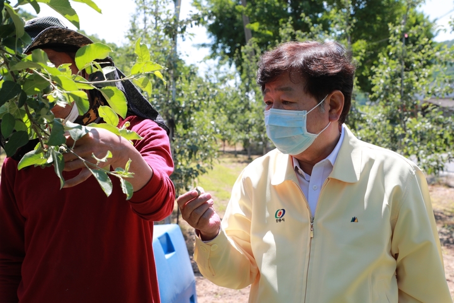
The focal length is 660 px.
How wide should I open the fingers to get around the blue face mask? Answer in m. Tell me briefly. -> The blue face mask is approximately 0.19 m in width.
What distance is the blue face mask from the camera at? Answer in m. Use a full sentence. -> The range from the camera to the blue face mask is 1.69 m.
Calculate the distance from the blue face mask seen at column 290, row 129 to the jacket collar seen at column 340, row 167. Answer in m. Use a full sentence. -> The distance from the blue face mask seen at column 290, row 129 to the jacket collar seen at column 340, row 167 is 0.17 m.
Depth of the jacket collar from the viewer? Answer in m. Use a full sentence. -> From the lens, the jacket collar is about 1.60 m away.
